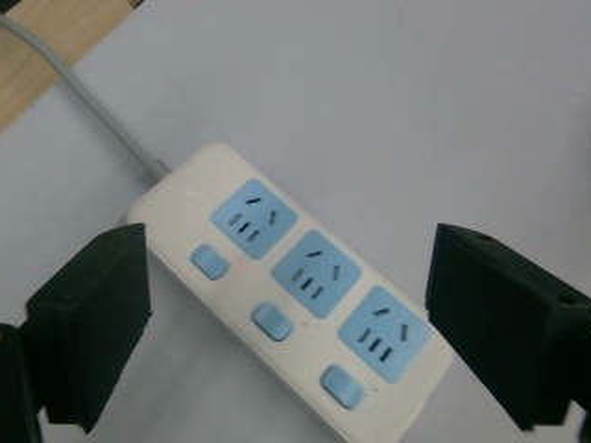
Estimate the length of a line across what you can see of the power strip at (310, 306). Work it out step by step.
Actual size ~ 16.4 cm
Edges: (172, 173), (418, 410)
Apparent size = sqrt((418 - 172)**2 + (410 - 173)**2) = 342 px
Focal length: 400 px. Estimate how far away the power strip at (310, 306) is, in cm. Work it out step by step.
Depth = focal length * actual size / apparent size = 400 * 16.4 / 342 = 19.2 cm
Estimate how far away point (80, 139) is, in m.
0.25
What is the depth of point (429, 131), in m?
0.27
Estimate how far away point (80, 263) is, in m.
0.08
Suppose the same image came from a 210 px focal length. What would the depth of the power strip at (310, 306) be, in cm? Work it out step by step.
Depth = focal length * actual size / apparent size = 210 * 16.4 / 342 = 10.1 cm
